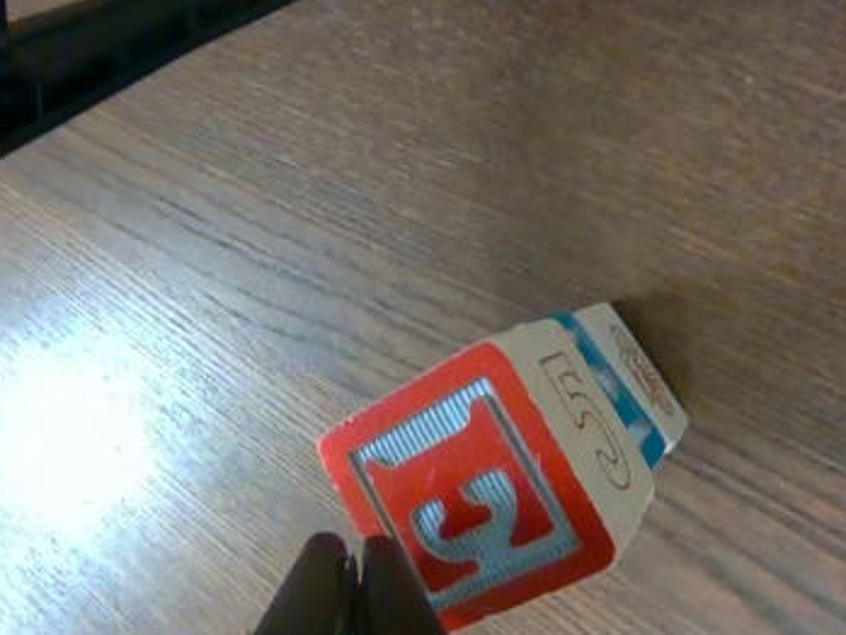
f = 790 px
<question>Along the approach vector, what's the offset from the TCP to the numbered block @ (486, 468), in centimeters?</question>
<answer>Moving straight along its axis, the tool tip reaches the level of the numbered block @ (486, 468) after 0.7 cm.</answer>
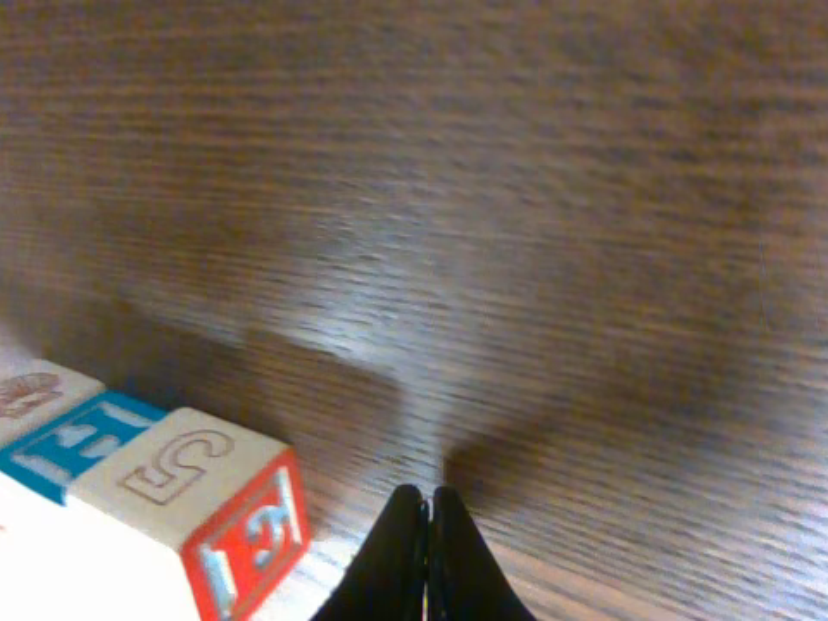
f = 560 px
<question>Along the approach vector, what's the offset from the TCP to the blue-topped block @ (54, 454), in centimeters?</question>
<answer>Moving straight along its axis, the tool tip reaches the level of the blue-topped block @ (54, 454) after 2.2 cm.</answer>
